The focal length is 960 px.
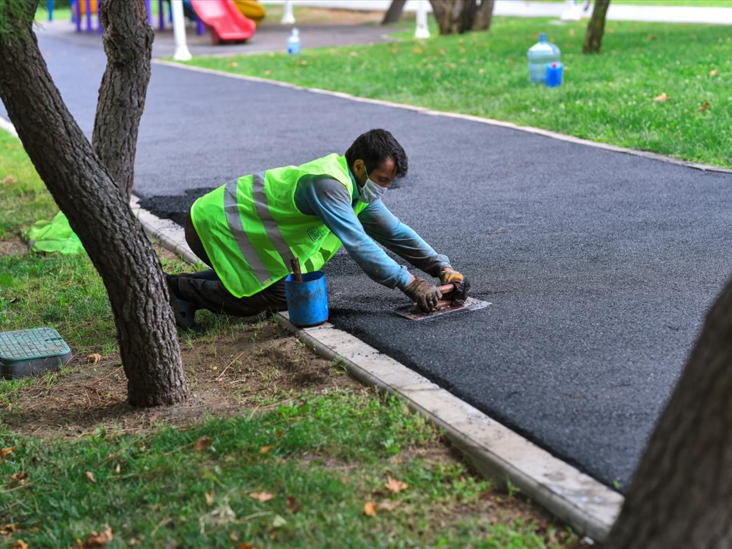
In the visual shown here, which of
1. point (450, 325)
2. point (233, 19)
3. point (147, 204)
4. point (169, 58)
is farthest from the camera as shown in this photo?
point (233, 19)

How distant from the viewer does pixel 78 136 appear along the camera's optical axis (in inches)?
154

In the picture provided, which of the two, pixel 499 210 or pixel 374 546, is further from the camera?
pixel 499 210

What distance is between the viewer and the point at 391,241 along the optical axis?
4984 millimetres

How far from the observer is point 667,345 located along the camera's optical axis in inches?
162

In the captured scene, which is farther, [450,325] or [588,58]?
[588,58]

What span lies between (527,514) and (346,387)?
3.98ft

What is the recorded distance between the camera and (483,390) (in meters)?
3.77

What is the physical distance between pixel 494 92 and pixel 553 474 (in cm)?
945

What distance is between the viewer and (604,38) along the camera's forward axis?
653 inches

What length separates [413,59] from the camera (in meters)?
16.2

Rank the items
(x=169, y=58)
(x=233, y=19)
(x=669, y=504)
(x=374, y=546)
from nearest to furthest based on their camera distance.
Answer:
(x=669, y=504) → (x=374, y=546) → (x=169, y=58) → (x=233, y=19)

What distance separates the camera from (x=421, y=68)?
14769 mm

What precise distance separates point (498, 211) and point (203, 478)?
13.0 feet

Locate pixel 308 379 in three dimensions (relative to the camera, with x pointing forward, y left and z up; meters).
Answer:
(4.16, 0.25, -0.45)

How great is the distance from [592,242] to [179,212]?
3119 mm

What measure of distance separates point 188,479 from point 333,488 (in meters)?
0.54

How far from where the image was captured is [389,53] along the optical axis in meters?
17.8

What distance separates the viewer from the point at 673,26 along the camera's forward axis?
63.1 ft

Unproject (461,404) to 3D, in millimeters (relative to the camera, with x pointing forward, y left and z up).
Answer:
(3650, -362, -491)

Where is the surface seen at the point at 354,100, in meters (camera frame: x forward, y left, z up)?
(12.84, 0.15, 2.32)

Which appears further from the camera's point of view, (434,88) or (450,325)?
(434,88)

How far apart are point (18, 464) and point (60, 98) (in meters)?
1.51
